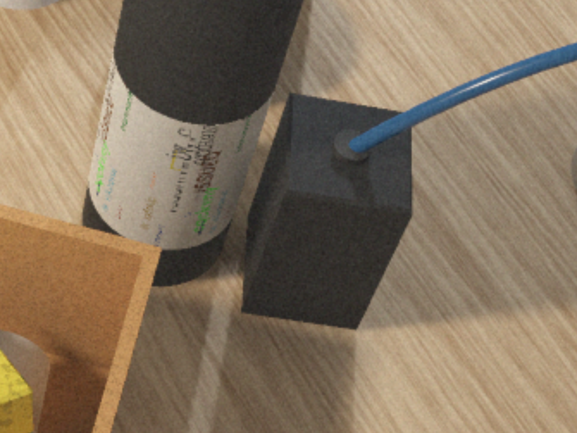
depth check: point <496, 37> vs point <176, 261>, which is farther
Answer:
point <496, 37>
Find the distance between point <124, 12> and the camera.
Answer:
0.753 meters
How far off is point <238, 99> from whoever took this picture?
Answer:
0.763 meters
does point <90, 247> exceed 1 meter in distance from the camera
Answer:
no
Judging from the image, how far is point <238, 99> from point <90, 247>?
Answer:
0.105 meters
